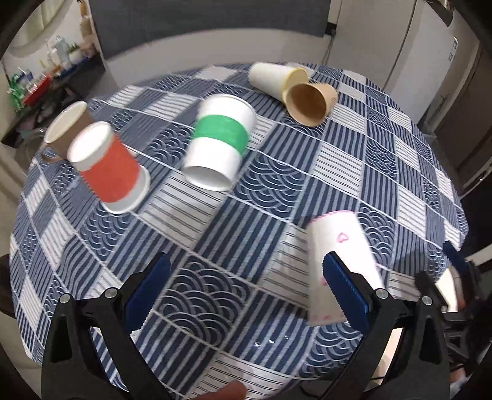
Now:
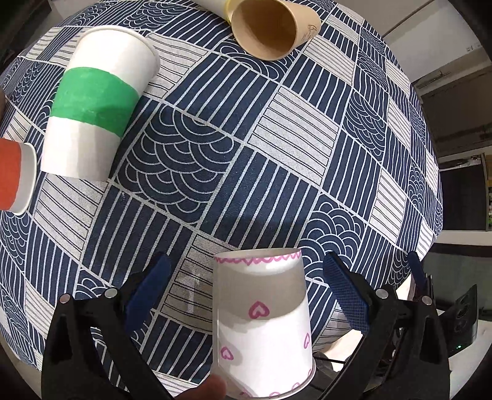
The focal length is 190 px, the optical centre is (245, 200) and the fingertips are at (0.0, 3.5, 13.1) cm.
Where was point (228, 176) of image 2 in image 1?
[304, 192]
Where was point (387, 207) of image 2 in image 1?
[410, 210]
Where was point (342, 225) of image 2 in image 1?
[379, 222]
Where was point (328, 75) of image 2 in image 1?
[349, 130]
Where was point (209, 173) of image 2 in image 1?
[292, 190]
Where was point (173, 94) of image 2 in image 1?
[261, 146]
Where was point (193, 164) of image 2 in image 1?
[282, 185]
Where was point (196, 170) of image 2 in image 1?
[284, 189]
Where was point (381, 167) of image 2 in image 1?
[397, 184]
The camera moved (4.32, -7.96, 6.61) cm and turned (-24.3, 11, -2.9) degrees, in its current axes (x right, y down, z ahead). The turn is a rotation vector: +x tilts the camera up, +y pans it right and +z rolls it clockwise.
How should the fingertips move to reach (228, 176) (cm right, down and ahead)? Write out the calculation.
Same point in image 1: (304, 192)
Lens distortion: small
Without the rotation = (304, 192) rotated by (24.3, -11, 2.9) degrees = (272, 109)
Shift in y = 109 - 176 = -67 px
Pixels from centre = 109 - 200 = -91 px
Depth = (focal length * move down - pixels from centre * move ahead) / shift = (190 * (-7.96) - (-91) * 6.61) / (-67) = (-1512.4 - (-601.51)) / (-67) = -910.89 / (-67) = 13.6 cm
Right of the camera = (x - centre x) * depth / focal length = (228 - 245) * 13.6 / 190 = -1.2 cm
Down from the camera = (y - centre y) * depth / focal length = (176 - 200) * 13.6 / 190 = -1.7 cm
From the fingertips = (right, down, depth) - fingertips = (-1.2, -1.7, 13.6) - (0.0, 3.5, 13.1) = (-1.2, -5.2, 0.5) cm
Would closing now pinch that exact spot? no
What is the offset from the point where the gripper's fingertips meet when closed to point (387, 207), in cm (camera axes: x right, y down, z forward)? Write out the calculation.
Same point in image 1: (410, 210)
Lens distortion: too large to triangulate
Estimated depth: about 18.0 cm
Right of the camera: about 17.0 cm
Down from the camera: about 0.8 cm
From the fingertips = (right, down, depth) - fingertips = (17.0, 0.8, 18.0) - (0.0, 3.5, 13.1) = (17.0, -2.7, 4.9) cm
Would closing now pinch that exact spot? no
